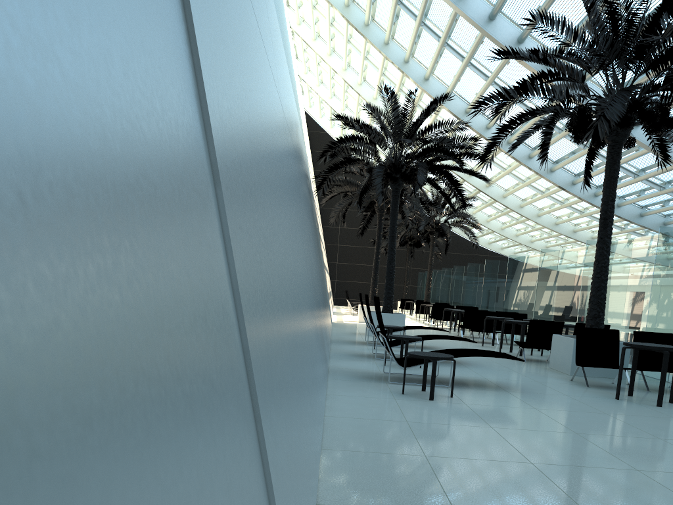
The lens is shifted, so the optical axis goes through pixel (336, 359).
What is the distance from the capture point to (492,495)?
362 cm

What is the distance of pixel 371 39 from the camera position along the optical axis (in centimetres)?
2077

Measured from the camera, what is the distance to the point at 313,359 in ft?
16.7

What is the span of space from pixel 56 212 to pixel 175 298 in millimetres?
447

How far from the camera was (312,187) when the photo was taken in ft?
70.8

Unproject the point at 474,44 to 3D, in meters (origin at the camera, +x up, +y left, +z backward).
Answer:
(9.12, -3.99, -16.60)

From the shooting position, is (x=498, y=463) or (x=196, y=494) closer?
(x=196, y=494)

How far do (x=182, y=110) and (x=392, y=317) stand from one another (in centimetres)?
1428

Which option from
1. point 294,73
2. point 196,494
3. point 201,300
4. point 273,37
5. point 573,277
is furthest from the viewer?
point 294,73

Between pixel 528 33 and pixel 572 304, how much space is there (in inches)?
273

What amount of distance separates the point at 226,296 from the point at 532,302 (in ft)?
55.2

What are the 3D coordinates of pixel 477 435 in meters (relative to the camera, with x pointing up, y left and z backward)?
(-0.69, -1.27, -5.17)

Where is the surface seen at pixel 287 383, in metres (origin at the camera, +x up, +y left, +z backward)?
(-0.11, 0.23, -2.70)

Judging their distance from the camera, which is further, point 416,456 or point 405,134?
point 405,134

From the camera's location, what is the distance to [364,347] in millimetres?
12381

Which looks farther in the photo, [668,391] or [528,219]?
[528,219]

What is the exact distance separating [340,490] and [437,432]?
1893mm

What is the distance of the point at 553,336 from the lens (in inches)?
429

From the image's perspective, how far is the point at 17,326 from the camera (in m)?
0.56

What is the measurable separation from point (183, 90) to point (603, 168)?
20488 millimetres

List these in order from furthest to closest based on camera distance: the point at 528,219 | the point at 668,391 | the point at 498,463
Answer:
the point at 528,219 > the point at 668,391 > the point at 498,463

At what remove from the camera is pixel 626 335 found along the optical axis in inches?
455

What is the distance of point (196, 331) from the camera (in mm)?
1233
